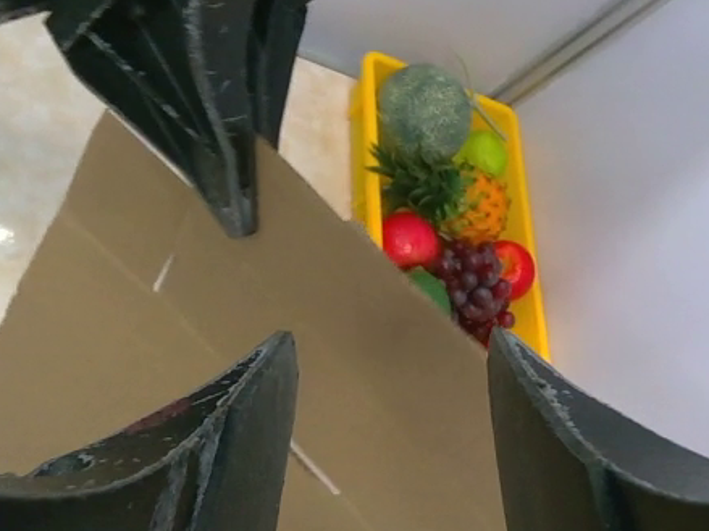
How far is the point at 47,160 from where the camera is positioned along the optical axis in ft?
1.878

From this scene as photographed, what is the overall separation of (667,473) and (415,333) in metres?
0.120

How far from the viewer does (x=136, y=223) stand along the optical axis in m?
0.262

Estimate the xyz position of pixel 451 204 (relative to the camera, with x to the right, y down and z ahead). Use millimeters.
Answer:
(109, -69, 702)

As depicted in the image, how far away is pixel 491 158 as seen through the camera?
78.5 cm

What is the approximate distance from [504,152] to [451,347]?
669 millimetres

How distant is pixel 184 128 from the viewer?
0.656ft

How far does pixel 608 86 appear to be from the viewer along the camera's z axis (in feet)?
2.498

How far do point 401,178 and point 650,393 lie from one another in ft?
1.153

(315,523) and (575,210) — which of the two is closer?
(315,523)

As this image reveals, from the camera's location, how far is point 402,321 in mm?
190

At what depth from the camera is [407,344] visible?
19.3cm

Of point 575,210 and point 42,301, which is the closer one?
point 42,301

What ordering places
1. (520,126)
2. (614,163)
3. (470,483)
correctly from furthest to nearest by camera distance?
1. (520,126)
2. (614,163)
3. (470,483)

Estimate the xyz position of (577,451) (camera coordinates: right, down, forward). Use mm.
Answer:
(29, 24, 80)

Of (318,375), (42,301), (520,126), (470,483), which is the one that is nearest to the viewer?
(470,483)

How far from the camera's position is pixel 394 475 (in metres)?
0.218

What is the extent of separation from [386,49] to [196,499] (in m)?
0.822

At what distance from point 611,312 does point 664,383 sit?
0.103 metres

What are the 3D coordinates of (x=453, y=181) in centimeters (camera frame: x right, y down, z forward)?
(11.1, -9.4, 70.5)

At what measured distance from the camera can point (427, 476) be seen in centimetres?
21.0

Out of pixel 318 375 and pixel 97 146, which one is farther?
pixel 97 146
